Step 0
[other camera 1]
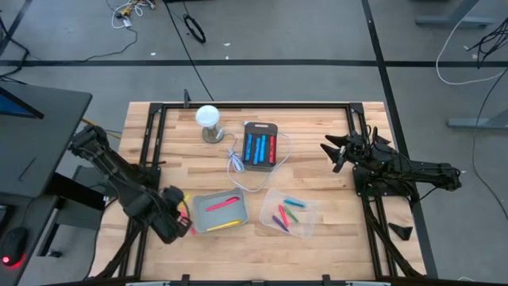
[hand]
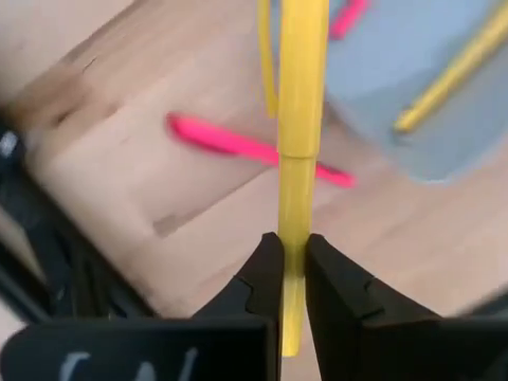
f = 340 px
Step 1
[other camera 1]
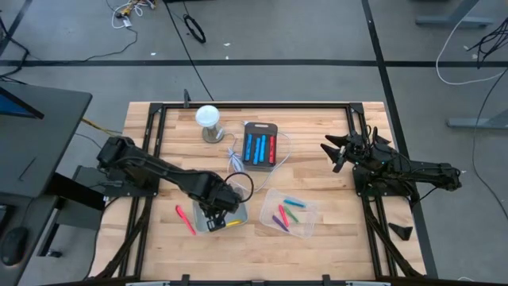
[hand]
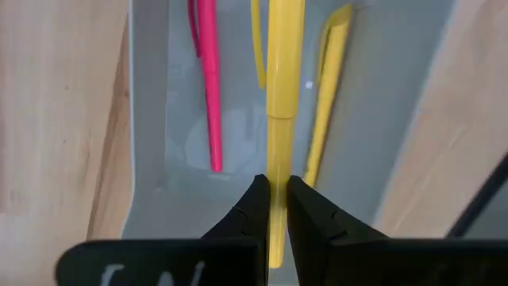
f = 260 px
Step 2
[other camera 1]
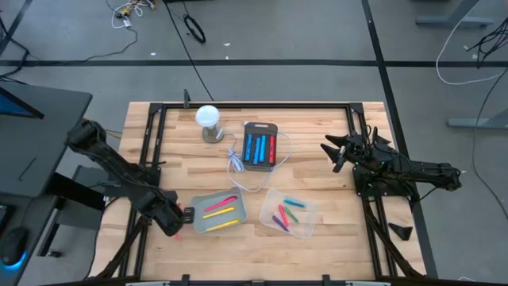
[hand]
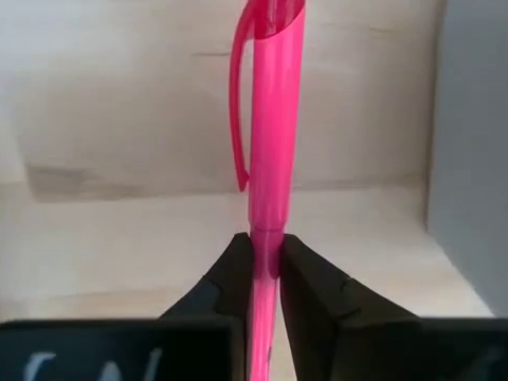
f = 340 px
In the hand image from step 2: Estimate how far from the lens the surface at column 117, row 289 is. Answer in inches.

around 6 in

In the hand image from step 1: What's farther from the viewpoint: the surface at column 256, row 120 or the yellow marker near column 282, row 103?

the surface at column 256, row 120

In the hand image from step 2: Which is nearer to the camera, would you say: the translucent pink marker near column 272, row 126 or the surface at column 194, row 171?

the translucent pink marker near column 272, row 126

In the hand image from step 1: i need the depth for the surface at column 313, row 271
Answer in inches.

around 3 in

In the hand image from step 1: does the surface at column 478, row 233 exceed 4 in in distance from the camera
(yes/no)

yes

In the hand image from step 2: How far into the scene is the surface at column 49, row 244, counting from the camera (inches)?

around 5 in

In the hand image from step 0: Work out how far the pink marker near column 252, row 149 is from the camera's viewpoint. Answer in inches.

around 9 in

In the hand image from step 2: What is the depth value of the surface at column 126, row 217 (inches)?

around 5 in

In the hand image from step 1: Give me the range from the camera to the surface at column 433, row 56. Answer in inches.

around 8 in

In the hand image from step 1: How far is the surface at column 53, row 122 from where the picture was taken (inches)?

around 7 in

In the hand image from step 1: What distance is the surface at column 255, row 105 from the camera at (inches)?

around 8 in

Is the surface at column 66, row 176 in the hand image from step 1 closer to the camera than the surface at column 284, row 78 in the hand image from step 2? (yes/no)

no

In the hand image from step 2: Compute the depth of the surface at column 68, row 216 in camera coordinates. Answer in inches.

around 5 in

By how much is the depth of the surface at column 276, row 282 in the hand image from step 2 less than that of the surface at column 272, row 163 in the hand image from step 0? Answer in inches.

6 in

